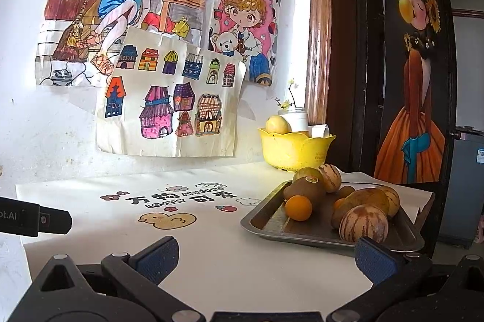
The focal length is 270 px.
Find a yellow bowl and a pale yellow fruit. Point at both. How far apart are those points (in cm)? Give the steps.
Yellow bowl: pixel (292, 151), depth: about 67.4 cm
Pale yellow fruit: pixel (276, 125), depth: about 66.2 cm
Difference in the image plane: about 7.5 cm
Depth difference = 67.4 - 66.2 = 1.2 cm
Distance = sqrt(difference in the image plane^2 + depth difference^2) = sqrt(7.5^2 + 1.2^2) = 7.6 cm
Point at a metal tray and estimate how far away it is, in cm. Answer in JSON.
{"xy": [268, 220], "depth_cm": 34.9}
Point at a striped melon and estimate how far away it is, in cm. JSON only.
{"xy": [365, 220], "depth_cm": 25.7}
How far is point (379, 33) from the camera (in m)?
0.938
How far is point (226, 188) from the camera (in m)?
0.497
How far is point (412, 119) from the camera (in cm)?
110.6
